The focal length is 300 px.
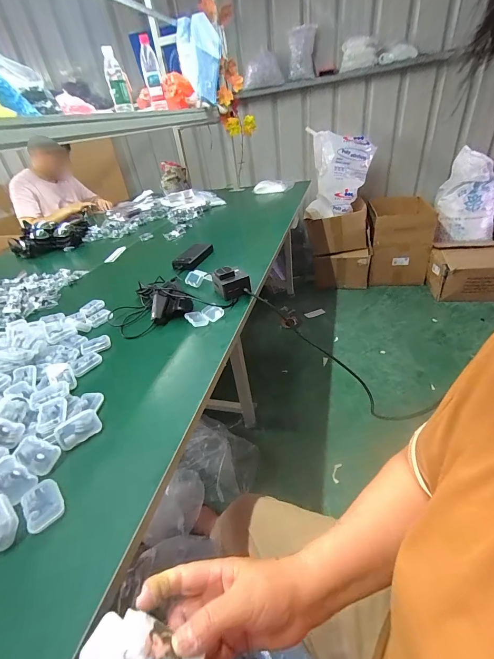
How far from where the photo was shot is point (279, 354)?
154.8 cm

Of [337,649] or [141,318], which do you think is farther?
[141,318]

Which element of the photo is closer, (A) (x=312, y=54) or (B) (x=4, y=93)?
(B) (x=4, y=93)

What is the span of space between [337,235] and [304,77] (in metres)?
0.919

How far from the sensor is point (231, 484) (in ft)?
3.485

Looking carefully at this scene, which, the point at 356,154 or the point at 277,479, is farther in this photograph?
the point at 356,154

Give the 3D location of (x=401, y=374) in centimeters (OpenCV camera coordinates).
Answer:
(71.8, 20.6, 137.6)

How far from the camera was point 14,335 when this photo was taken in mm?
607

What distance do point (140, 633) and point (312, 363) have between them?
1338mm

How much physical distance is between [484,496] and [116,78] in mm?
1323

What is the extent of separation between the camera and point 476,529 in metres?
0.190

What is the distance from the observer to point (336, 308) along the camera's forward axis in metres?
1.869

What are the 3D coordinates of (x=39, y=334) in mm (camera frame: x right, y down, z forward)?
(-423, 10, 615)

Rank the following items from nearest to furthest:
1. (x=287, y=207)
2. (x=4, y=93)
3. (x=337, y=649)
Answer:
1. (x=337, y=649)
2. (x=4, y=93)
3. (x=287, y=207)

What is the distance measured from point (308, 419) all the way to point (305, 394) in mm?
141

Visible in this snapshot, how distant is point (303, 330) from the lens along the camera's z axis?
69.47 inches

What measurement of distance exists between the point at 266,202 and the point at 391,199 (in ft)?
3.359

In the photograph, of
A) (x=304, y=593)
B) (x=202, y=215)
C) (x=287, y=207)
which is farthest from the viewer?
(x=287, y=207)

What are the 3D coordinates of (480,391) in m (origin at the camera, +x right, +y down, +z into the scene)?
(0.177, 0.047, 0.224)

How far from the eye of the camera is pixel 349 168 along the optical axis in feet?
5.894

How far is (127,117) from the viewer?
2.895ft

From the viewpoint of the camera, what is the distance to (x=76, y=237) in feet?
3.934

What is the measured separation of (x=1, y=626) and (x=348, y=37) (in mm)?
2394
